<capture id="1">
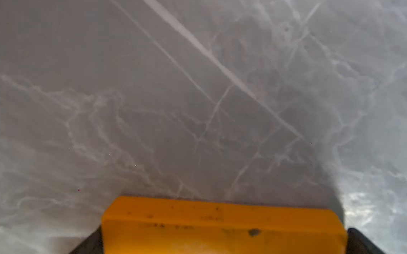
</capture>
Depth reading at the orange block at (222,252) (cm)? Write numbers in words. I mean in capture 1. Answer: nine centimetres
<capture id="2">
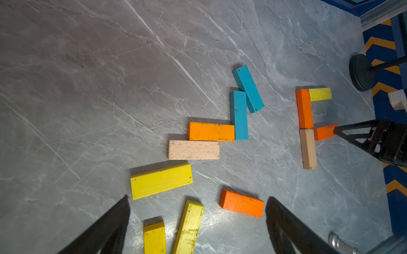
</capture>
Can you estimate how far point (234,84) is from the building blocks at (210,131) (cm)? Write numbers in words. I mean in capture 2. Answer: eleven centimetres
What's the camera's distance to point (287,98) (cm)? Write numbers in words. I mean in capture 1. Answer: eight centimetres
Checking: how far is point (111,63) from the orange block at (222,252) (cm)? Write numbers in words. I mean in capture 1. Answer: eight centimetres
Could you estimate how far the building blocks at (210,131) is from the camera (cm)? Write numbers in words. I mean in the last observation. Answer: twenty-five centimetres
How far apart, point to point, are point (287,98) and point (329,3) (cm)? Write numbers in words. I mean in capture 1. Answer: three centimetres
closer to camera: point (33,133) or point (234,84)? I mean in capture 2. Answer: point (33,133)
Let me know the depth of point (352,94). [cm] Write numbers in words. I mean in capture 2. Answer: forty-four centimetres
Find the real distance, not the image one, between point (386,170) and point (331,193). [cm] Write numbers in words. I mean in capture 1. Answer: two centimetres
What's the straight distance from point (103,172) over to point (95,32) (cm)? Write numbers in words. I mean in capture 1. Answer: five centimetres
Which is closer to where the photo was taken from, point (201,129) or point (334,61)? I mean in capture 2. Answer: point (201,129)
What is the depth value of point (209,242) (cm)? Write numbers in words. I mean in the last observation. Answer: twenty-four centimetres
